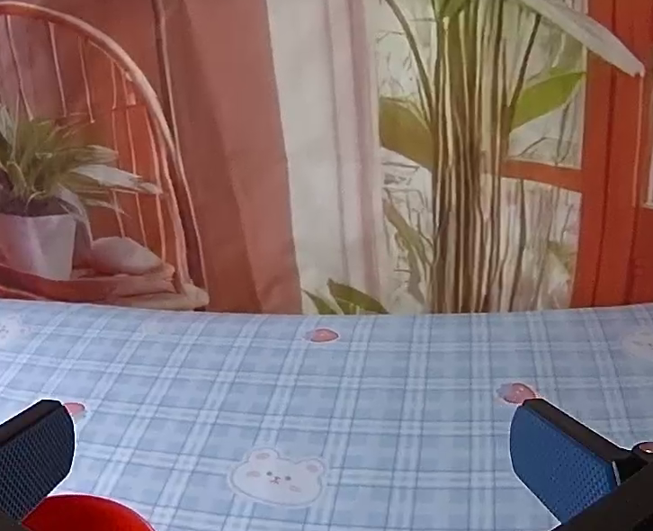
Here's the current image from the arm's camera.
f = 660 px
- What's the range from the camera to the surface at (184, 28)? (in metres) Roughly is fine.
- 0.62 metres
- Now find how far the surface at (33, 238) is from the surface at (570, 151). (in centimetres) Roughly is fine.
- 63 centimetres
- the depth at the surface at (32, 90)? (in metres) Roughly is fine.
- 0.68 metres
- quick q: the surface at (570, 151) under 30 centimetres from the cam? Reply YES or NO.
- NO
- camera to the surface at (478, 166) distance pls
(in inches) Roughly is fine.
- 25 inches
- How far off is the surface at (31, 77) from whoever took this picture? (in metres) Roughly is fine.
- 0.67 metres
